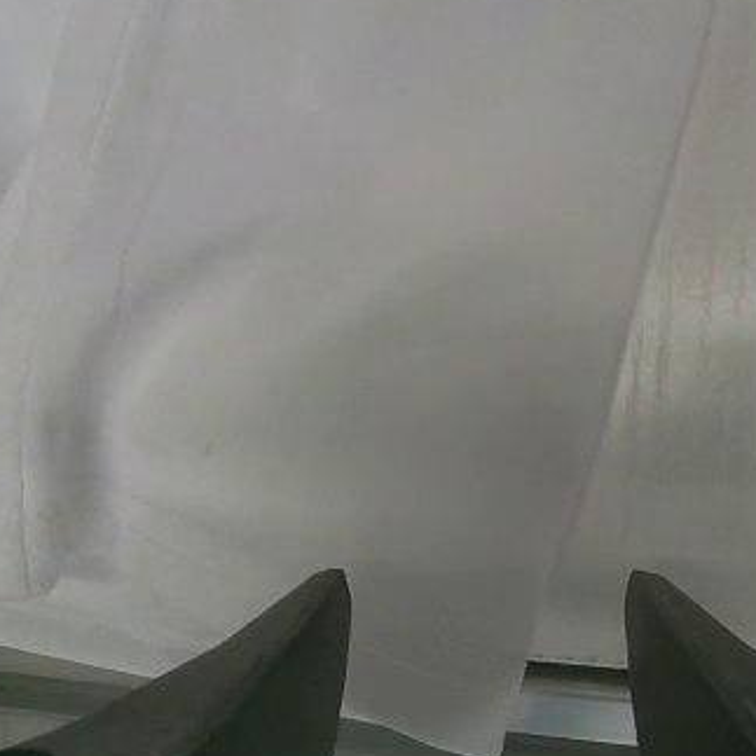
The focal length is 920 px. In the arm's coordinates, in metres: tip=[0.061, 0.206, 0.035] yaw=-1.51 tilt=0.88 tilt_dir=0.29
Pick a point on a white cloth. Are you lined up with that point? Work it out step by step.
White cloth: pixel (214, 249)
Where the gripper would land if lowered straight down: (519, 589)
Gap right in the picture ≈ -0.062 m
Gap up in the picture ≈ 0.068 m
Picture right, in the arm's axes = (cos(yaw), sin(yaw)) = (cos(-1.51), sin(-1.51)) = (0.061, -0.998)
Picture up, in the arm's axes = (-sin(yaw), cos(yaw)) = (0.998, 0.061)
Move = gap right × picture right + gap up × picture up = -0.062 × (0.061, -0.998) + 0.068 × (0.998, 0.061) = (0.064, 0.066) m
Target = tip + move = (0.061, 0.206) + (0.064, 0.066) = (0.125, 0.272) m
Length of the move = √(0.064² + 0.066²) = 0.092 m
Lined up (within 0.02 m)? 0.092 ≥ 0.02, so no
